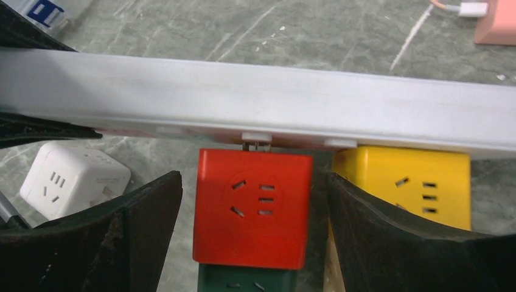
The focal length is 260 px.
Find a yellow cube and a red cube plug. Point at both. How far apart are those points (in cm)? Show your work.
Yellow cube: at (404, 189), depth ≈ 12.8 cm
Red cube plug: at (252, 207), depth ≈ 13.4 cm
Gap across the image ≈ 7.5 cm
Depth gap = 13.4 - 12.8 = 0.6 cm
Distance = √(gap across the image² + depth gap²) = √(7.5² + 0.6²) = 7.5 cm
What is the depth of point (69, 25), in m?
0.314
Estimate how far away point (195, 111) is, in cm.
11.5
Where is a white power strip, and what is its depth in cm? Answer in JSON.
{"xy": [255, 103], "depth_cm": 11.6}
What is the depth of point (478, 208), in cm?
18.5
